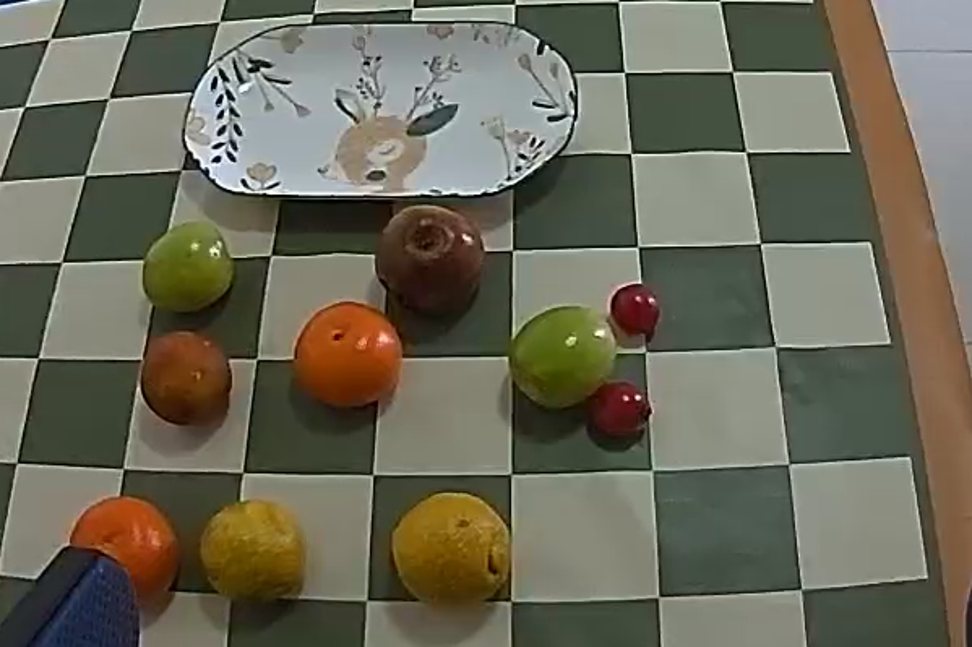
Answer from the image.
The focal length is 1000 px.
Set down on a tray, which would leave more free space on it, the orange at column 346, row 349 or the oval floral plate at column 382, row 109? -> the orange
Scanning the photo from top to bottom, which of the brownish-red fruit at column 427, row 247 or the orange at column 346, row 349 would you reach last? -> the orange
If the picture were gradually cropped from its right side, which of the small red fruit at column 617, row 409 or the orange at column 346, row 349 would survive longer? -> the orange
If a push sent the orange at column 346, row 349 sliding away from the small red fruit at column 617, row 409, which direction would it head from the camera's viewpoint, left or right? -> left
Which of the oval floral plate at column 382, row 109 or the brownish-red fruit at column 427, row 247 would be the wrong answer to 'which is smaller in real life?' -> the oval floral plate
